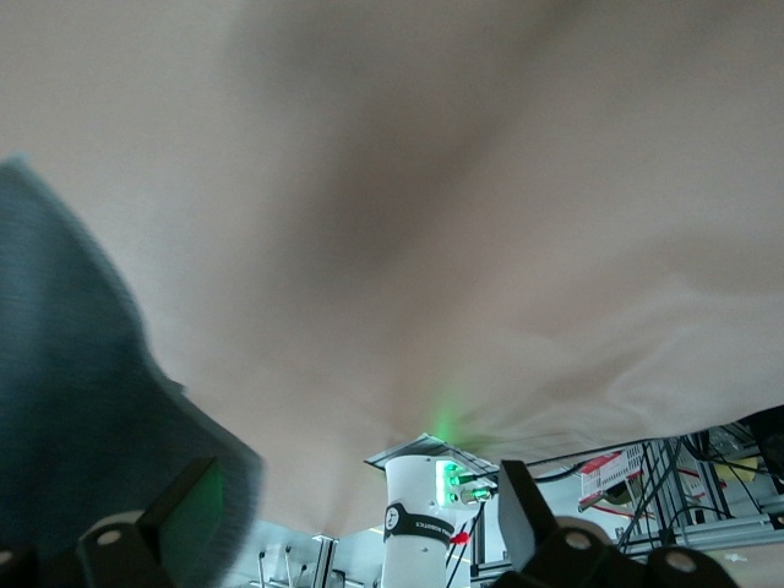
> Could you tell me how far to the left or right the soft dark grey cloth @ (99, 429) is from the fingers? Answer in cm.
left 11.8
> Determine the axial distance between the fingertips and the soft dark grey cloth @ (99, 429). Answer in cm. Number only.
4.2
